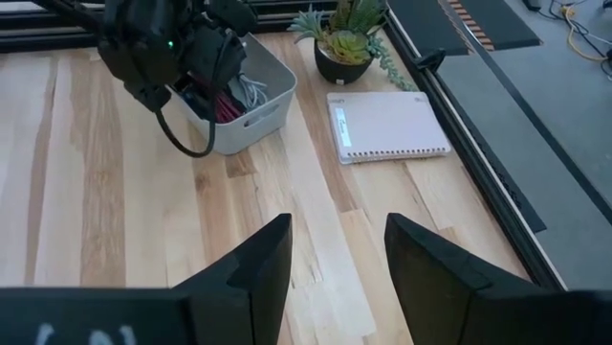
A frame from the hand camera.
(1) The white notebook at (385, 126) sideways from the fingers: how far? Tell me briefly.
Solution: 11.3 centimeters right.
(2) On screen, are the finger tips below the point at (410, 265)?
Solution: No.
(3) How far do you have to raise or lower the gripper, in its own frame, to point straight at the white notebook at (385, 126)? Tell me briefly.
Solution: Move 5.1 centimeters down.
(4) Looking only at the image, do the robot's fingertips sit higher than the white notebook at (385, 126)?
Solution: No.
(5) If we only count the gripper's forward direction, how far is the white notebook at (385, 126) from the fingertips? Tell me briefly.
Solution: The white notebook at (385, 126): 40.7 centimeters.
